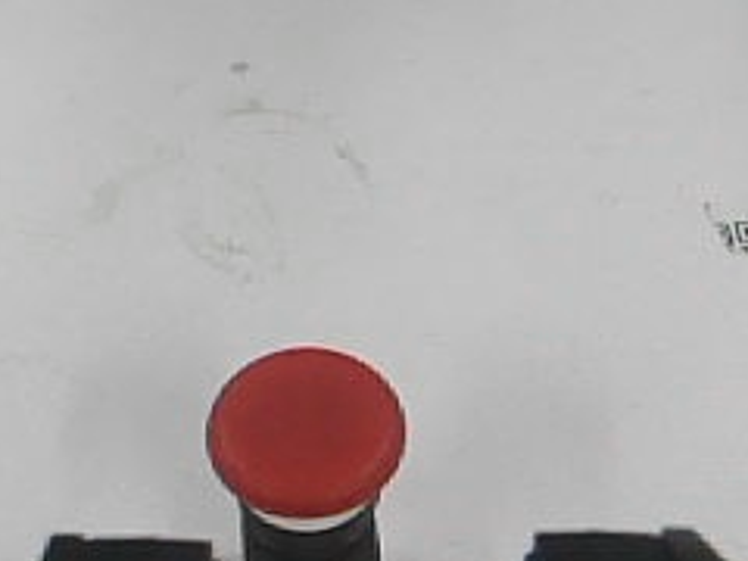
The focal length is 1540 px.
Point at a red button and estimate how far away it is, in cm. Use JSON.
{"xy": [306, 431], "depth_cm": 29.7}
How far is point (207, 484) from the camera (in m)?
0.374
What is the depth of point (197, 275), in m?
0.416
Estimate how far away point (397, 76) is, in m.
0.469
